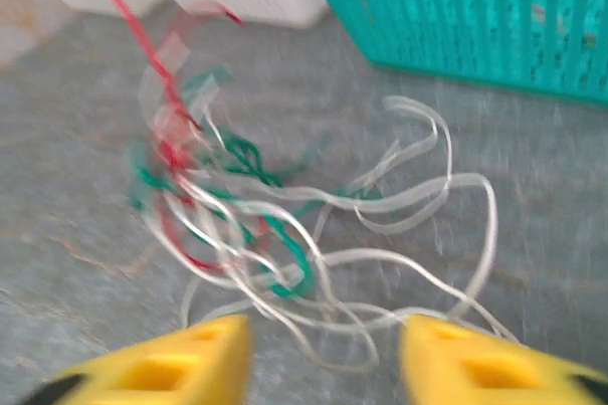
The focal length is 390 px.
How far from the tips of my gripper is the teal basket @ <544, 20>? 16.3 centimetres, roughly.
